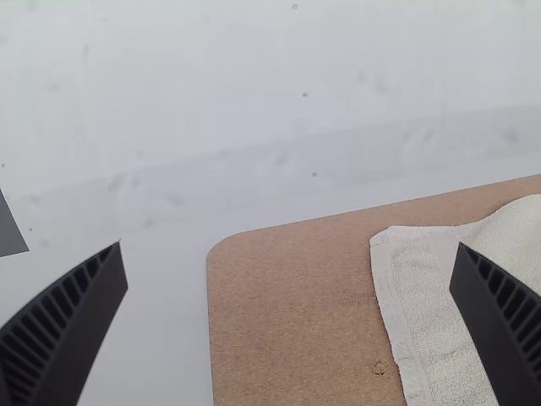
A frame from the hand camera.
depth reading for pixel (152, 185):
761 mm.
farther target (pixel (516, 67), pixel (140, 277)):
Pixel (516, 67).
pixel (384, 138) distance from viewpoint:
777 mm.
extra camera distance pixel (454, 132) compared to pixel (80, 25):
239 mm.
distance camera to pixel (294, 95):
703 mm.
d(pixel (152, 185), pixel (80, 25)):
312 mm.
